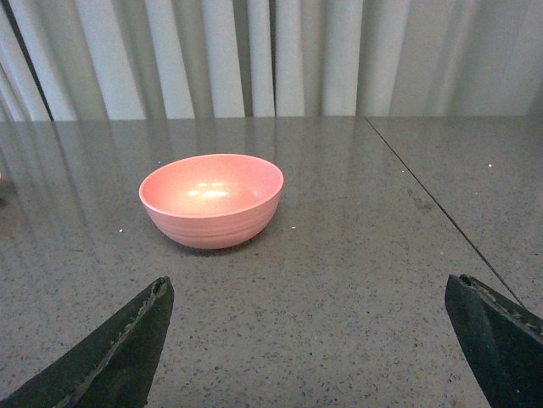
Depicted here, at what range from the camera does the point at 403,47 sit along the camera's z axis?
66.0cm

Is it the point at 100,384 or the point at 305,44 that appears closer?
the point at 100,384

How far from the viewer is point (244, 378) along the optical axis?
0.693ft

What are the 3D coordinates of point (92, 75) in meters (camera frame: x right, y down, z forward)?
(-0.376, -0.279, 0.703)

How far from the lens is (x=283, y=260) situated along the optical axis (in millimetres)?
309

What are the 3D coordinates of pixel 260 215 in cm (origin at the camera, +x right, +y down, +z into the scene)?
(-1.0, 0.6, 29.8)

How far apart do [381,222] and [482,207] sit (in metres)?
0.126

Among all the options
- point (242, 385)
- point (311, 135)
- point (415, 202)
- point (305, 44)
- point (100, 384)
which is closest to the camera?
point (100, 384)

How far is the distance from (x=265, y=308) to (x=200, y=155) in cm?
34.5

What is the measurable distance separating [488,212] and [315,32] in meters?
0.469

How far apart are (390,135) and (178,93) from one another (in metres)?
0.432

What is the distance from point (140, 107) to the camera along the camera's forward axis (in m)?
0.720

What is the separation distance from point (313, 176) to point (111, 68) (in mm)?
495

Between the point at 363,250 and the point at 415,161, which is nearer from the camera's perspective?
the point at 363,250

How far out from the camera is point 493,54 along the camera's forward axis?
666 millimetres

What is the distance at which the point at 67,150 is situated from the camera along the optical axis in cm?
57.3

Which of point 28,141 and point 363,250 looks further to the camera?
point 28,141

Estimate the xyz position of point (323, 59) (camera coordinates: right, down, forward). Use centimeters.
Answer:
(10.5, -29.9, 68.1)

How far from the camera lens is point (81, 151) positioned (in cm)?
56.8

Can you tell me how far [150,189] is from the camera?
1.100ft

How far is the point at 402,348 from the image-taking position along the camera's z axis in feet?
0.742

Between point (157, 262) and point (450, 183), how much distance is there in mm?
371

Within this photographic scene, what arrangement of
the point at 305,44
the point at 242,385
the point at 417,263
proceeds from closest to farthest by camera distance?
the point at 242,385, the point at 417,263, the point at 305,44
